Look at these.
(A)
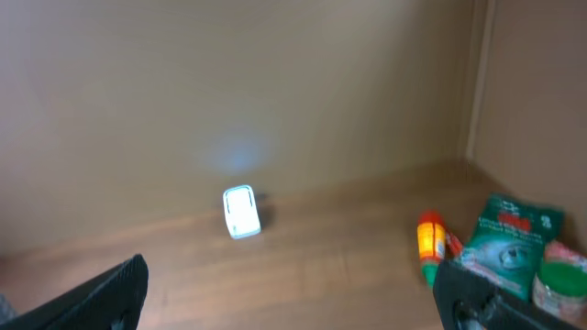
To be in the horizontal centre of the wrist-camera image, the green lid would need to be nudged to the left.
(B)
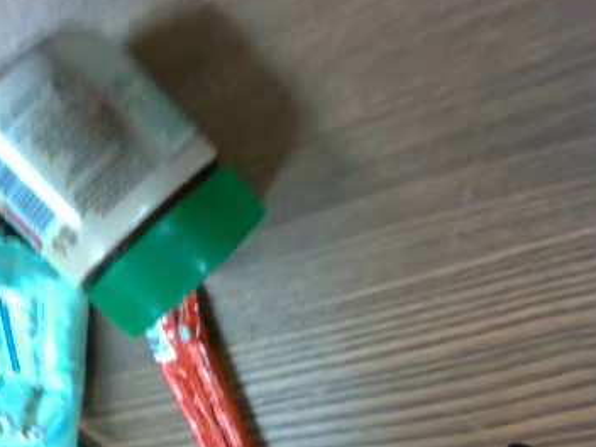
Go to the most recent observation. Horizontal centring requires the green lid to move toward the right.
